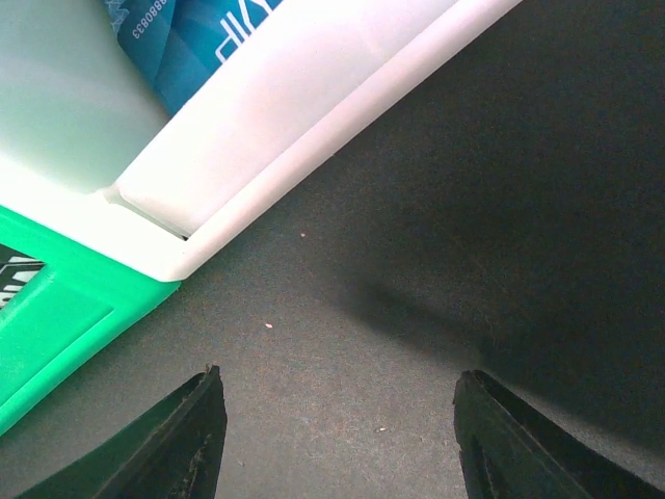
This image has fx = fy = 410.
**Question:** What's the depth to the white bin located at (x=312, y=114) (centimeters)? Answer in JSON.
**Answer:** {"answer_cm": 8.1}

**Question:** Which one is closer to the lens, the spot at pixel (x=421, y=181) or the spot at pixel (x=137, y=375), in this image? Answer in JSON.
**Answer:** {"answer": "spot at pixel (x=421, y=181)"}

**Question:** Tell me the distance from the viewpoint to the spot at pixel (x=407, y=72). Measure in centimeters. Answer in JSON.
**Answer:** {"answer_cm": 7.7}

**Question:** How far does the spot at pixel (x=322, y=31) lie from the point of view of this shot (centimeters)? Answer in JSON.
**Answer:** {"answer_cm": 7.1}

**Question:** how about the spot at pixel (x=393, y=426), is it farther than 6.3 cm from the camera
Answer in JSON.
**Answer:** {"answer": true}

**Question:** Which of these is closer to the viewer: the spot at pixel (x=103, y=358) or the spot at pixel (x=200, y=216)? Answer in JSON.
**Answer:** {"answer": "spot at pixel (x=200, y=216)"}

